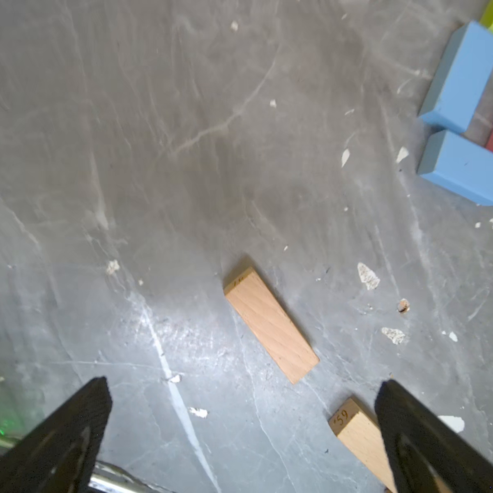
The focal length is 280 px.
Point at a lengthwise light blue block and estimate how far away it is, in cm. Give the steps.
Location: (472, 50)
Opposite edges: (438, 67), (484, 87)
Span in pixels = √((484 − 438)² + (87 − 67)²) = 50 px
True span ≈ 3.3 cm
Depth = focal length × true span / span in pixels = 280 × 3.3 / 50 = 18.5 cm
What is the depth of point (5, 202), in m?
0.165
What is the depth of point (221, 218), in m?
0.184
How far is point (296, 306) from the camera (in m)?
0.197
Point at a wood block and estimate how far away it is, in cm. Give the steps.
Location: (248, 293)
Opposite edges: (236, 278), (307, 372)
Span in pixels = √((307 − 236)² + (372 − 278)²) = 118 px
True span ≈ 7.8 cm
Depth = focal length × true span / span in pixels = 280 × 7.8 / 118 = 18.5 cm
